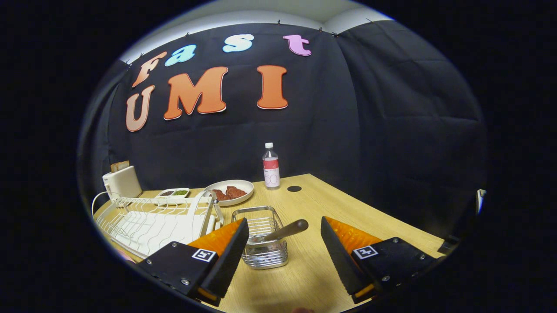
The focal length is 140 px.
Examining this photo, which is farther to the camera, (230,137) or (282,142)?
(282,142)

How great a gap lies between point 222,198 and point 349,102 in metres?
0.86

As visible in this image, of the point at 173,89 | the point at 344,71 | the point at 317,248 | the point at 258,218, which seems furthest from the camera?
the point at 344,71

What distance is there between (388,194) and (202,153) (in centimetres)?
100.9

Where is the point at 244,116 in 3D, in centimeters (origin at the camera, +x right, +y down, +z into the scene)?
(-17.5, -24.6, 62.6)

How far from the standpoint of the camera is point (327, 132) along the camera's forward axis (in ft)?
2.43

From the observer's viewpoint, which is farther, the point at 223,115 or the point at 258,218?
the point at 223,115

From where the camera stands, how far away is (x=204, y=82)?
1.714ft

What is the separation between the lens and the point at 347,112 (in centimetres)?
72.0

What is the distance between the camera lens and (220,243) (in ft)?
0.29

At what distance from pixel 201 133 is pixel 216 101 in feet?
0.63

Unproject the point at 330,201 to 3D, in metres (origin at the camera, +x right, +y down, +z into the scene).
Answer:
(0.143, 0.135, 0.391)

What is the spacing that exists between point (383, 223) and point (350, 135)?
638 millimetres

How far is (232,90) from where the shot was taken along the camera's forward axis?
0.58m

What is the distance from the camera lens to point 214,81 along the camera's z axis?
53.8 cm

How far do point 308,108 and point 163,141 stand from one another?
785mm

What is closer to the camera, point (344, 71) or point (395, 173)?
point (395, 173)

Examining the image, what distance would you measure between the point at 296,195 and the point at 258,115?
0.45 metres

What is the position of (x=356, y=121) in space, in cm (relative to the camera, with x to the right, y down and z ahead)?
(44.1, -28.0, 73.3)

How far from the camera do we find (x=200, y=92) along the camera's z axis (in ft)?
1.75

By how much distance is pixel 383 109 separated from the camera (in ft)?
1.89

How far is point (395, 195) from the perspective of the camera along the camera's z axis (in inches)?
22.54

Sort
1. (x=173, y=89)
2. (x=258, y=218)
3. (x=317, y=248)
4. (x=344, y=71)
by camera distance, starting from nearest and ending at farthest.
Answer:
(x=317, y=248), (x=258, y=218), (x=173, y=89), (x=344, y=71)
